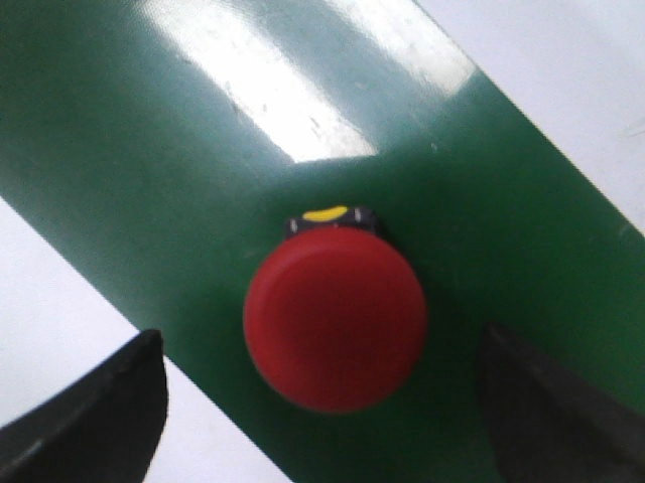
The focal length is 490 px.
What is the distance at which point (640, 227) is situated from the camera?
0.788 ft

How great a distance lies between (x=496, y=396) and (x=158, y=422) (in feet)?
0.234

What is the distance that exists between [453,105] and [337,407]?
4.25 inches

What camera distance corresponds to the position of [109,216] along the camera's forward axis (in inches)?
7.06

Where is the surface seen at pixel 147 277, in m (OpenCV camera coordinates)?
(-0.062, 0.017, 0.180)

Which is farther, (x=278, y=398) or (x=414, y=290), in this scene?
(x=278, y=398)

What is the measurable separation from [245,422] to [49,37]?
0.154m

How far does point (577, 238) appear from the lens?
6.74 inches

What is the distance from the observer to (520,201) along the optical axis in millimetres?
171

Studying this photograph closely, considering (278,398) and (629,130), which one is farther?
(629,130)

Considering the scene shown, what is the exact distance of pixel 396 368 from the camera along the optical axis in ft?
0.368

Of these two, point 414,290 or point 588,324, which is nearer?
point 414,290

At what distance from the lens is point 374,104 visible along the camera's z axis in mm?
171

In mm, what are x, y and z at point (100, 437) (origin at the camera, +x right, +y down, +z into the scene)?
(-36, 34, 82)

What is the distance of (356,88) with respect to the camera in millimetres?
170

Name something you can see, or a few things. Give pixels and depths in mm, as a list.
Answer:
- red button [336,318]: 111 mm

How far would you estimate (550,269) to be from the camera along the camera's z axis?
0.172 m

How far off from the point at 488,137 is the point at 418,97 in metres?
0.027
